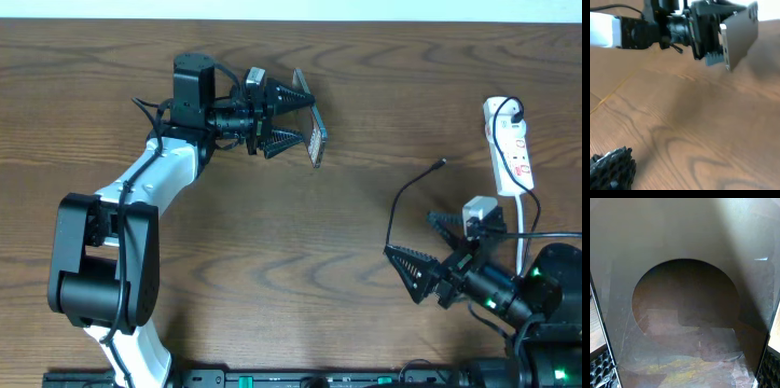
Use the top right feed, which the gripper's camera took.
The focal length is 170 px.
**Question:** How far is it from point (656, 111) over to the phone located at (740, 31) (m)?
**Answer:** I'd say 0.426 m.

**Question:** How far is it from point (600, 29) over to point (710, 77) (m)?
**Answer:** I'd say 0.349 m.

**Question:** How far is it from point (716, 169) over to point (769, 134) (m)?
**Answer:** I'd say 0.131 m.

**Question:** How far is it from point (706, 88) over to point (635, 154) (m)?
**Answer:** I'd say 0.291 m.

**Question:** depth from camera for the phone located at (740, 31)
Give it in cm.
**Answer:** Approximately 26.3 cm.

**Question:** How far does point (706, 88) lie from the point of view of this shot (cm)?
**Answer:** It's about 54.0 cm away.

